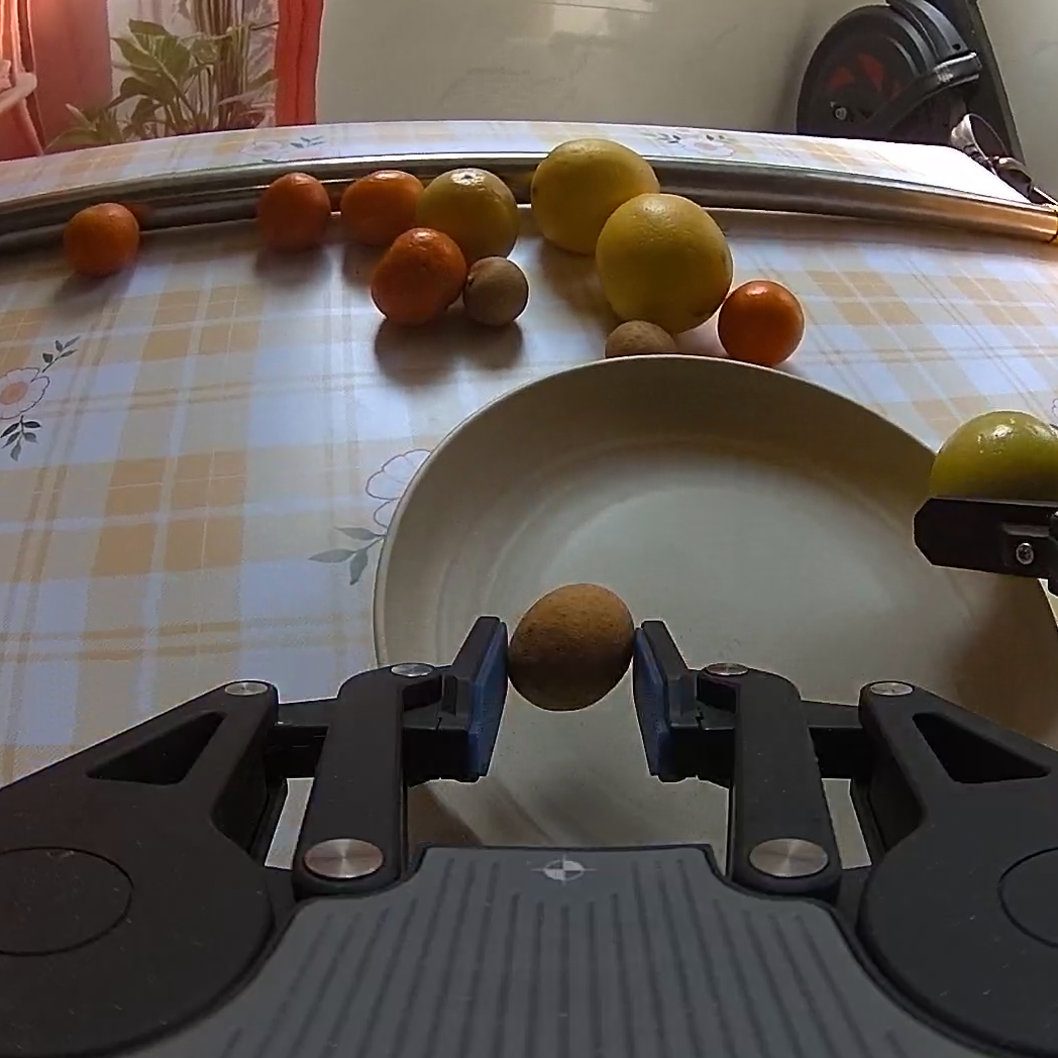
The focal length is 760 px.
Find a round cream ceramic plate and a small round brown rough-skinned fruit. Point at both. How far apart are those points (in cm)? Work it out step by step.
Round cream ceramic plate: pixel (681, 483), depth ≈ 24.9 cm
Small round brown rough-skinned fruit: pixel (572, 661), depth ≈ 14.2 cm
Offset across the image ≈ 4.8 cm
Depth offset = 24.9 − 14.2 = 10.7 cm
Distance = √(offset across the image² + depth offset²) = √(4.8² + 10.7²) = 11.7 cm
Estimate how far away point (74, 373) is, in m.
0.25
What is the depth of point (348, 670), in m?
0.19
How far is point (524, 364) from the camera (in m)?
0.29
